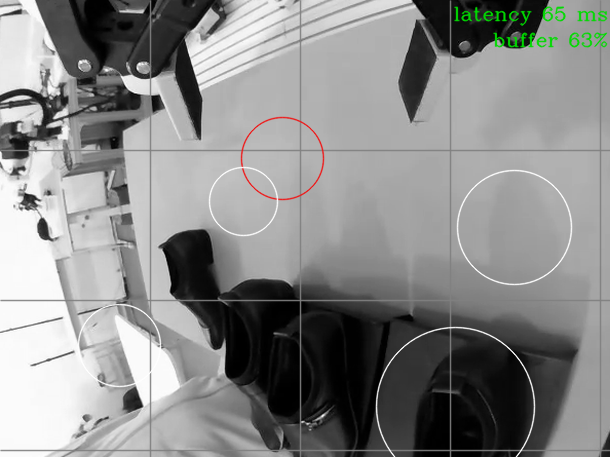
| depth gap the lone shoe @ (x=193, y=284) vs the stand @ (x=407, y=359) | 33.8 centimeters |
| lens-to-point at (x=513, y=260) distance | 36.1 centimeters |
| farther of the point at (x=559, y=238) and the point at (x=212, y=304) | The point at (x=212, y=304) |
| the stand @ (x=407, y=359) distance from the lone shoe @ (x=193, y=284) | 48.2 centimeters |
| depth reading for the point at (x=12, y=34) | 206.8 centimeters |
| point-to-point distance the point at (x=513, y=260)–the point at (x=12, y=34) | 354.2 centimeters |
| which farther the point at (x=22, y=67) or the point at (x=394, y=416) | The point at (x=22, y=67) |
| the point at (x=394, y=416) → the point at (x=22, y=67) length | 348.1 centimeters |
